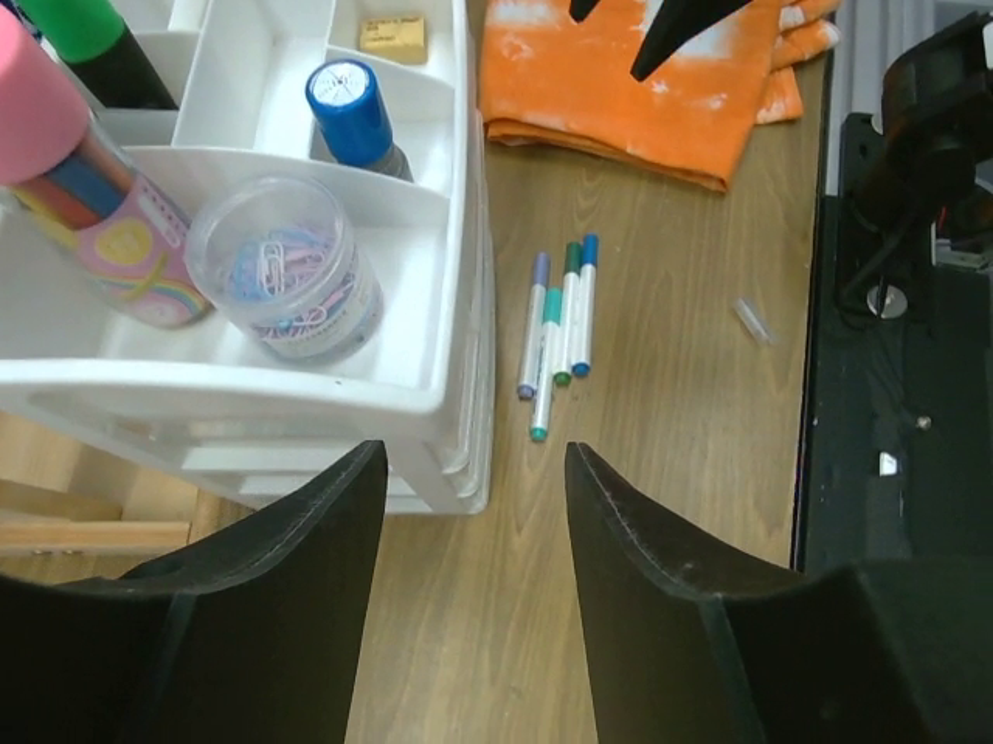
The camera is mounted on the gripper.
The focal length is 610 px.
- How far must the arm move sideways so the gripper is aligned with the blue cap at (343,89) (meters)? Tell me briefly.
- 0.052m left or so.
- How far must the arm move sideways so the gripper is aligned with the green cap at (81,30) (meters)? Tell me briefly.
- Close to 0.148m left.
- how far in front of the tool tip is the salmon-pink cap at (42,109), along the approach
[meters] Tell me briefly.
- Around 0.085m forward.
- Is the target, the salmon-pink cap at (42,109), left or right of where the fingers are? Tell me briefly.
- Looks like left.
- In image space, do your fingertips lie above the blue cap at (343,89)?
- No.
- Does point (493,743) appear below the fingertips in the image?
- Yes.
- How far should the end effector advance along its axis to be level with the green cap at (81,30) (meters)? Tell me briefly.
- Around 0.160m forward.
